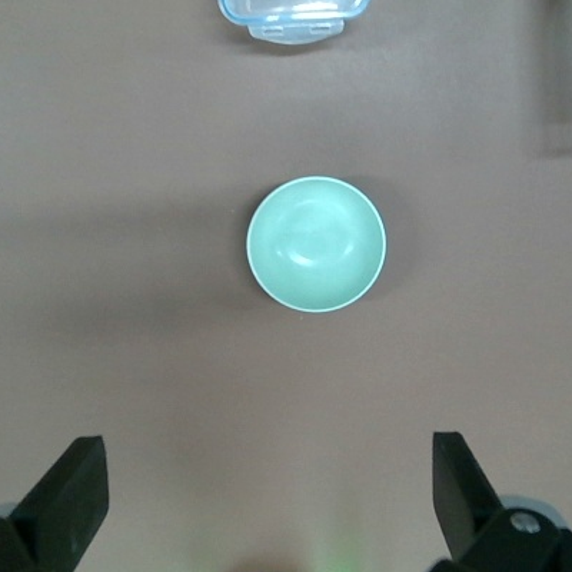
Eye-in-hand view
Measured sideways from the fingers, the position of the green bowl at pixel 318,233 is 2.7 centimetres right.
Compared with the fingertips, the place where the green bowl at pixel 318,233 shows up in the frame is higher.
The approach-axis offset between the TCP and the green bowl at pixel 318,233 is 42.0 centimetres.
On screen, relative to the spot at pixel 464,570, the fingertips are higher.
